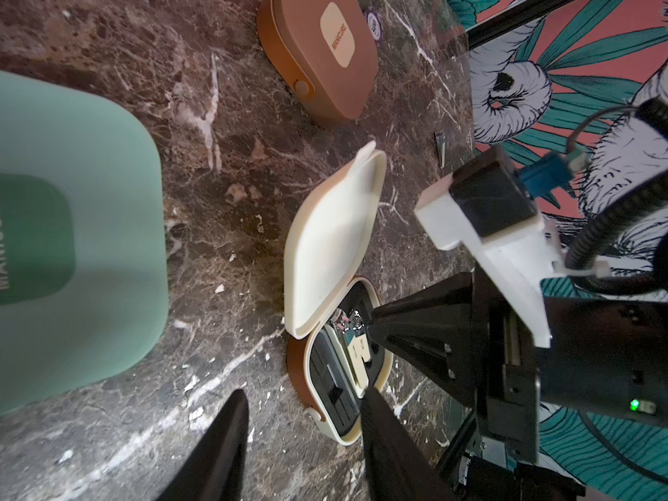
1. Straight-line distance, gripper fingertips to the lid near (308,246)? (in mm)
Approximately 65 millimeters.
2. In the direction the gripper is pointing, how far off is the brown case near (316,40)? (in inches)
Estimated 7.4 inches.
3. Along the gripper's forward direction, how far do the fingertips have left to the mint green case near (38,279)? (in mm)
Something like 20 millimeters.
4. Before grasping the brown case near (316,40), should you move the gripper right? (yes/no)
yes
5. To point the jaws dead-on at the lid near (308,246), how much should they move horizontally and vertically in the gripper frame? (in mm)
The in-plane displacement from the gripper axis to the lid near (308,246) amounts to 3 millimeters to the right and 25 millimeters up.
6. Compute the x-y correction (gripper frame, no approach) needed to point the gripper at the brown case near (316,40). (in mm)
To line the gripper up with the brown case near (316,40) in its own frame, it should move 11 millimeters to the right and 120 millimeters up.
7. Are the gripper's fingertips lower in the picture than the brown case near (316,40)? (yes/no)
Yes.
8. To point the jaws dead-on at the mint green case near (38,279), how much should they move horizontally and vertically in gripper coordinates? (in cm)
The gripper should go 9.2 centimeters to the left and 3.4 centimeters up.
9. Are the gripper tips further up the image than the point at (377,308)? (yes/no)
No.
